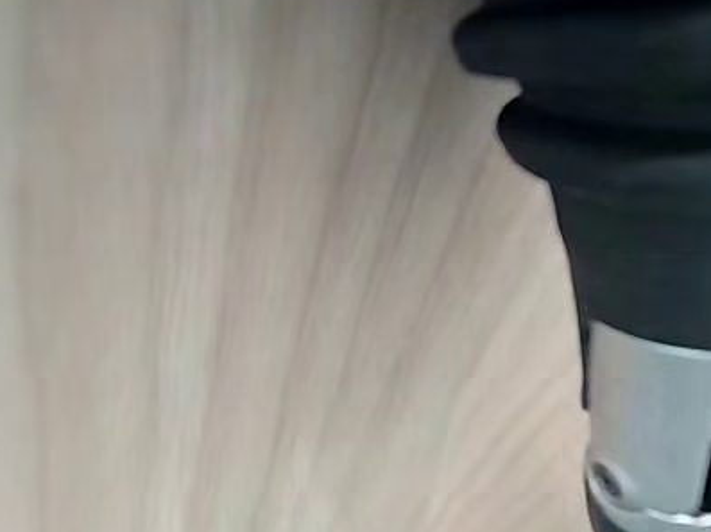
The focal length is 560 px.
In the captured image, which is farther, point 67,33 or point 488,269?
point 488,269

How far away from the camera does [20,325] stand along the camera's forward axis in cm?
7.0

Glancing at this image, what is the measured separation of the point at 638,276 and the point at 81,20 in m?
0.066

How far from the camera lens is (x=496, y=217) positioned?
0.334ft

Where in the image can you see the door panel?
(154, 273)

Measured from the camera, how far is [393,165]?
8.4 cm

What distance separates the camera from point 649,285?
0.201ft

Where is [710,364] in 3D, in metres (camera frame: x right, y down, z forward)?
(0.039, 0.011, 0.063)

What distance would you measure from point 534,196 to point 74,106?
0.078 m

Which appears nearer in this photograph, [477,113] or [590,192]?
[590,192]

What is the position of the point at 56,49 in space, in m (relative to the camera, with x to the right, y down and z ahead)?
(-0.031, -0.022, 0.058)

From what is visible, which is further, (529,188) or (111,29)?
(529,188)

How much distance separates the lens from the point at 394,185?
0.087m

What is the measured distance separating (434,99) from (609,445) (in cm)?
5.3

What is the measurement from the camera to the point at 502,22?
57mm

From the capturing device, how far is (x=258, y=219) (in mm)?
92

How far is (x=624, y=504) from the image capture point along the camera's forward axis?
0.080 meters

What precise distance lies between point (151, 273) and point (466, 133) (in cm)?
5.6
